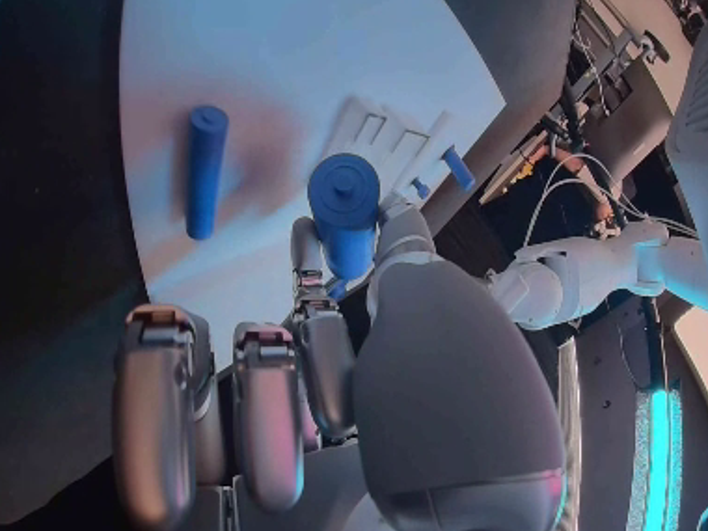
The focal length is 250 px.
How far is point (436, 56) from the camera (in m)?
0.131
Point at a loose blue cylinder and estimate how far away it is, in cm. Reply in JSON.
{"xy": [204, 168], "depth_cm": 7.8}
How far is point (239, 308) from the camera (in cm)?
22.2
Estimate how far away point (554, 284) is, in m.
0.314
